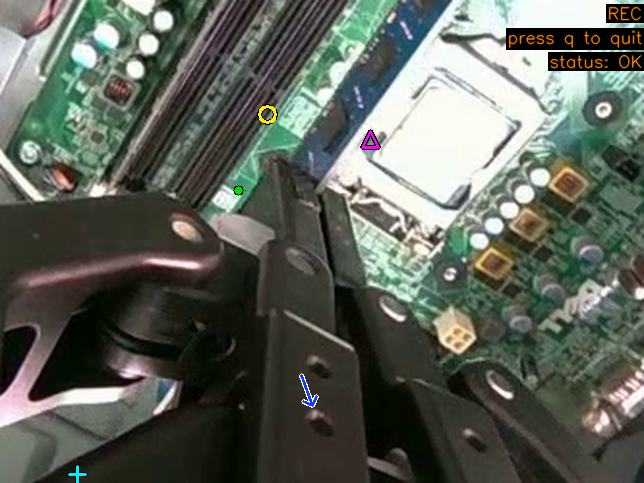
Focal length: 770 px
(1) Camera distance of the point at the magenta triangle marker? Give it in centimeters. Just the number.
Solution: 25.3
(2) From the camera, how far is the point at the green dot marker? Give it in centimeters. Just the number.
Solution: 26.7
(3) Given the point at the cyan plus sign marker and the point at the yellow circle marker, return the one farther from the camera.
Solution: point at the yellow circle marker
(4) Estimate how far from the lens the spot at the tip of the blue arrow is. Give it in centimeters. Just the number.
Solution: 8.7
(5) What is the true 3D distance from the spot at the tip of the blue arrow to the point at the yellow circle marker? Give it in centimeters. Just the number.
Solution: 17.3
